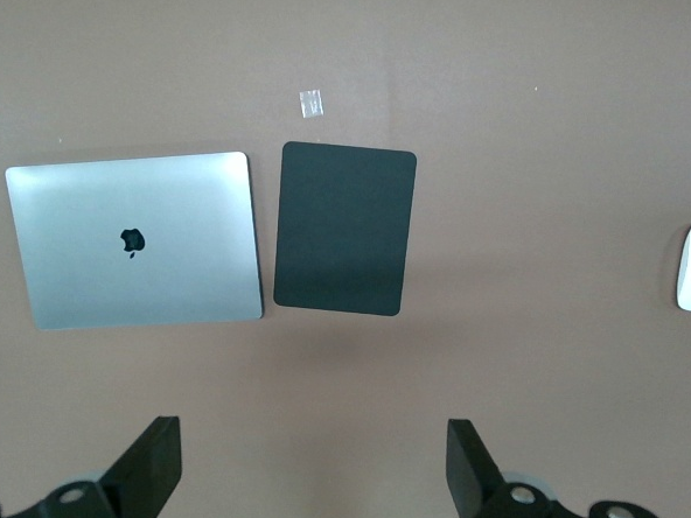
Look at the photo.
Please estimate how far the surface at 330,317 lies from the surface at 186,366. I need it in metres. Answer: 0.209
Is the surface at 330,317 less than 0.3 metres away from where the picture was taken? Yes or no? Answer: no
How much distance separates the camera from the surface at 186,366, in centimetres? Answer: 60.8
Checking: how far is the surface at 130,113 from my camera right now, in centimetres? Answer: 54.8
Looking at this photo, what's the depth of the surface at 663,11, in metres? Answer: 0.513
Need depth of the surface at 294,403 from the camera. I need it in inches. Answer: 24.2
